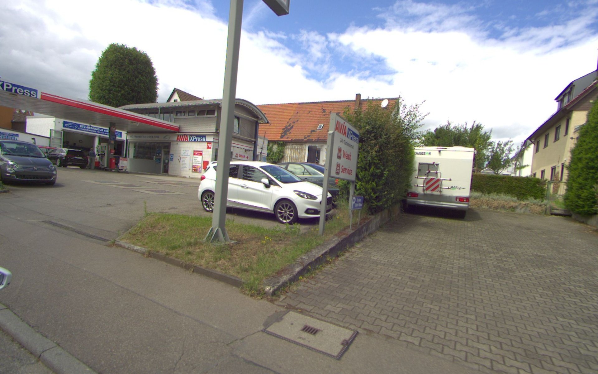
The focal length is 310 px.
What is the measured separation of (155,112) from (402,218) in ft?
85.1

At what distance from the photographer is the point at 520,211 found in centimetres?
1545

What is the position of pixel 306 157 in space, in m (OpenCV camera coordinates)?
(0.76, -4.59, 39.15)

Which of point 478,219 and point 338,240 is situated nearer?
point 338,240

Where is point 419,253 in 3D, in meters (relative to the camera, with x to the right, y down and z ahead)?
(2.59, 1.20, 6.67)

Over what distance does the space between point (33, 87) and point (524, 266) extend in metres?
24.4

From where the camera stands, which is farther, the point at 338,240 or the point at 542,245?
the point at 542,245

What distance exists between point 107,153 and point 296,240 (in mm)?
25785

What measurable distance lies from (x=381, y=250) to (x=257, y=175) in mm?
4438

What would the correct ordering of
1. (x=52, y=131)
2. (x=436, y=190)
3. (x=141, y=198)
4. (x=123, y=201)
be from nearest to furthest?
1. (x=123, y=201)
2. (x=141, y=198)
3. (x=436, y=190)
4. (x=52, y=131)

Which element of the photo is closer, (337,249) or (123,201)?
(337,249)

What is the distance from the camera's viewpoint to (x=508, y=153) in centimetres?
2112

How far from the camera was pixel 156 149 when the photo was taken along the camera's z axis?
32587 mm

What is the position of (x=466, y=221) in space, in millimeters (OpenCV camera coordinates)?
(6220, 945, 11538)

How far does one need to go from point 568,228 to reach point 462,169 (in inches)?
177

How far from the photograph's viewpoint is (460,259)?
6331 mm

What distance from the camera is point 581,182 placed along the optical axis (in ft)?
42.0

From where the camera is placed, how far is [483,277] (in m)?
5.26

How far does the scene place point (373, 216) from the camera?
850 cm

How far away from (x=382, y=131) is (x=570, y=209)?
11.3 metres

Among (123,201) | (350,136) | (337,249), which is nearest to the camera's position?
(337,249)

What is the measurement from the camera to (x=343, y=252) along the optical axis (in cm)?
598

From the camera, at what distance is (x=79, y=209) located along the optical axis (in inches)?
329
